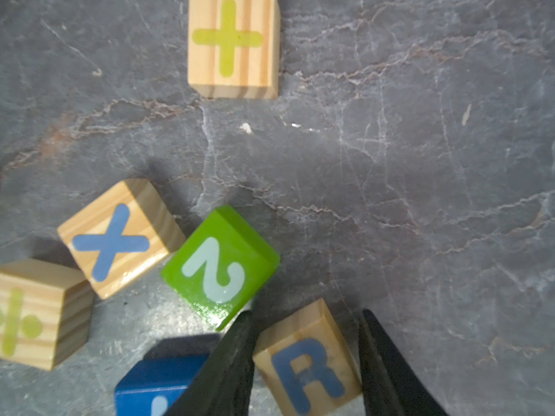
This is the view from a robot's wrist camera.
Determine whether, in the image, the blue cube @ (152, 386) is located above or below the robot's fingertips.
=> below
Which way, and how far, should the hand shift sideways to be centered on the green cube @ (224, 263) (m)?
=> left by 0.029 m
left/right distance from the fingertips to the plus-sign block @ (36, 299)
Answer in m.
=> left by 0.098 m
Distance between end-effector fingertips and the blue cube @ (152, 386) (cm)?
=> approx. 5.9 cm
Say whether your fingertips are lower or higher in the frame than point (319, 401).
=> higher
